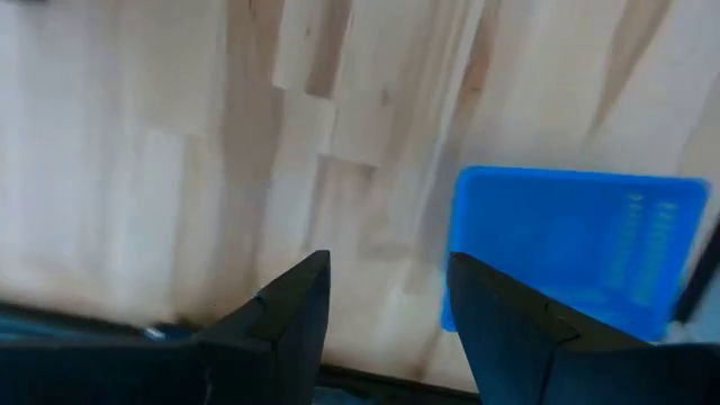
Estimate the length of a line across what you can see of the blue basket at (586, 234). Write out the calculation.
Physical size ≈ 15.5 cm
Opposite edges: (456, 195), (682, 263)
Size in the image = √((682 - 456)² + (263 - 195)²) = 236 px
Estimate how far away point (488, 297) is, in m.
0.079
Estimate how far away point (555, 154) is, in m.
0.280
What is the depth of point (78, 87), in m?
0.263
